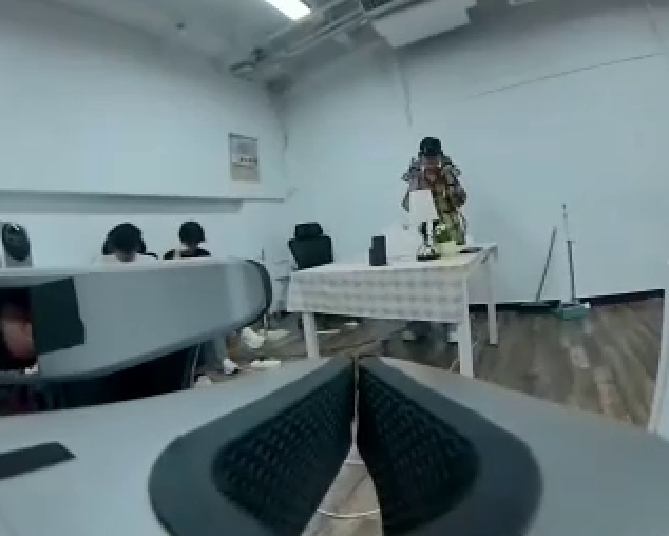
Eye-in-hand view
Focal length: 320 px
> distance from camera to the surface at 558,260? Use meters. Just the number.
2.5
> Work out how far the surface at 180,157 is from the camera's viewpoint. Use meters. Just the number.
2.8
> How far would I have to move to get from the surface at 81,39 to the surface at 138,85 in a straight line? Use meters. Just the number.
0.7
> how far away is the surface at 334,30 from the camera in this shot
Use meters. Just the number.
2.6
